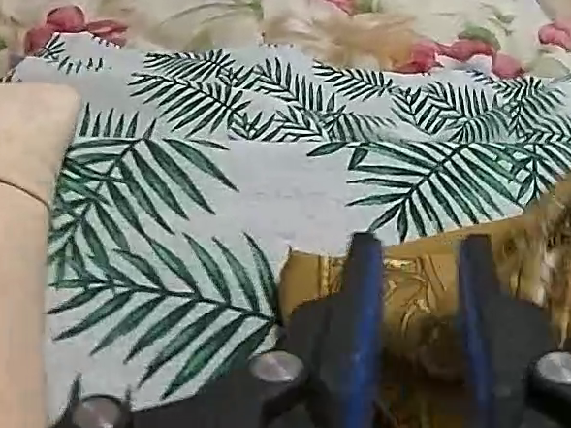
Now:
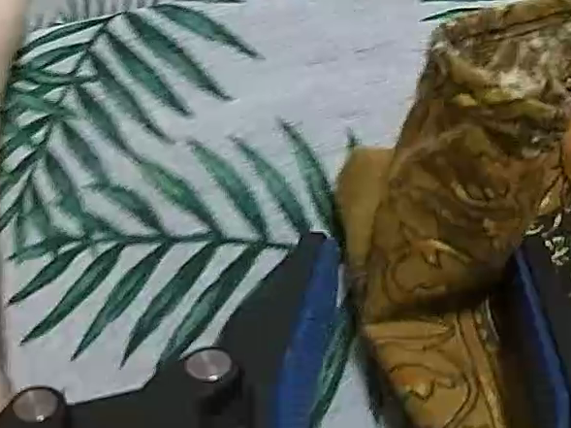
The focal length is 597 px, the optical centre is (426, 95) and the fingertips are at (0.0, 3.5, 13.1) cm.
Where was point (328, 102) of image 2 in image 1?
[278, 226]
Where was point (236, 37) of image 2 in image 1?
[221, 173]
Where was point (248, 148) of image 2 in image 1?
[223, 246]
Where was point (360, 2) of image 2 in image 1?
[307, 163]
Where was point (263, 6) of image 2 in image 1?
[241, 154]
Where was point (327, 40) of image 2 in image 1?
[281, 185]
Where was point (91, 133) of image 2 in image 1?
[118, 216]
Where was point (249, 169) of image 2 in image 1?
[223, 259]
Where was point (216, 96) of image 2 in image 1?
[205, 209]
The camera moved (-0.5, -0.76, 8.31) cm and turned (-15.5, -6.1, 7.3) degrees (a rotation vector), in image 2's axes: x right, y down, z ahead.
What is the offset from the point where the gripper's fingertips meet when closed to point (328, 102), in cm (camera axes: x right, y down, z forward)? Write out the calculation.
Same point in image 1: (278, 226)
Lens distortion: too large to triangulate
Depth by eye ≈ 15.2 cm
Right of the camera = (x - centre x) * depth / focal length = (328 - 426) * 15.2 / 597 = -2.5 cm
Down from the camera = (y - centre y) * depth / focal length = (102 - 95) * 15.2 / 597 = 0.2 cm
From the fingertips = (right, down, depth) - fingertips = (-2.5, 0.2, 15.2) - (0.0, 3.5, 13.1) = (-2.5, -3.3, 2.1) cm
Between the fingers? no
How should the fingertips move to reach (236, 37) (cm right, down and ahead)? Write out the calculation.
Same point in image 1: (221, 173)
Lens distortion: too large to triangulate
Depth by eye ≈ 15.9 cm
Right of the camera ≈ -5.3 cm
Down from the camera ≈ -1.6 cm
From the fingertips = (right, down, depth) - fingertips = (-5.3, -1.6, 15.9) - (0.0, 3.5, 13.1) = (-5.3, -5.1, 2.8) cm
Between the fingers? no
